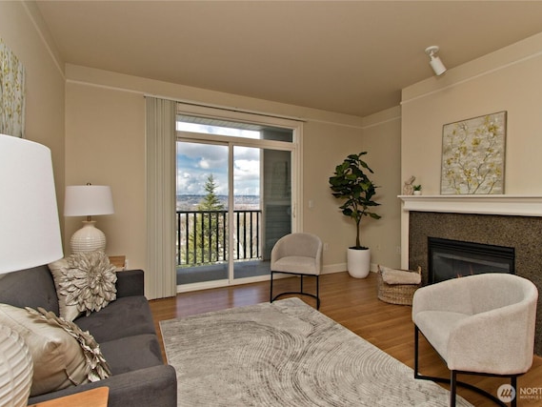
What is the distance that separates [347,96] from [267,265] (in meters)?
2.68

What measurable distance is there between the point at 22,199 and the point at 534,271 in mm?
3247

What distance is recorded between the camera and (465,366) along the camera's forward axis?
1431 millimetres

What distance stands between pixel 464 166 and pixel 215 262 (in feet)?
10.6

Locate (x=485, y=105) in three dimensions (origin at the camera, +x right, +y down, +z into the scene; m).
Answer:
(2.08, -0.95, 2.72)

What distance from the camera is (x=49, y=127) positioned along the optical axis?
2522mm

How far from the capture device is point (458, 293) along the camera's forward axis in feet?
6.09

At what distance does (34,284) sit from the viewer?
1.50m

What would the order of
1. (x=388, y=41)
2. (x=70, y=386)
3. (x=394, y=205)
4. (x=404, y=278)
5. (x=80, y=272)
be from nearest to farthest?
1. (x=70, y=386)
2. (x=80, y=272)
3. (x=388, y=41)
4. (x=404, y=278)
5. (x=394, y=205)

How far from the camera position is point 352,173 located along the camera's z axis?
4.26m

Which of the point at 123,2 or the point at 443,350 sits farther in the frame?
the point at 123,2

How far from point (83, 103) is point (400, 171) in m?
4.13

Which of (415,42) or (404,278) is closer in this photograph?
(415,42)

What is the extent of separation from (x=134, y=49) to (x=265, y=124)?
1870mm

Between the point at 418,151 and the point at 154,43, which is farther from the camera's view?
the point at 418,151

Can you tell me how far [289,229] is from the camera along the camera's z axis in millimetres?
4454

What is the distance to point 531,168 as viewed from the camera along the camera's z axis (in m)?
2.41

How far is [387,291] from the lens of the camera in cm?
321

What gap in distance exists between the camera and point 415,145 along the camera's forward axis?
11.3ft

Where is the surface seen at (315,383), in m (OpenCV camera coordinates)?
(0.29, 1.15, 1.83)

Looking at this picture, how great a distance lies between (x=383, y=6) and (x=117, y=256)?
3383mm

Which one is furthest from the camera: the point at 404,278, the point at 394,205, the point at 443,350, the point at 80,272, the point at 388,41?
the point at 394,205

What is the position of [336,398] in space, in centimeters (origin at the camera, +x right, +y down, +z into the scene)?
(39, 115, 169)
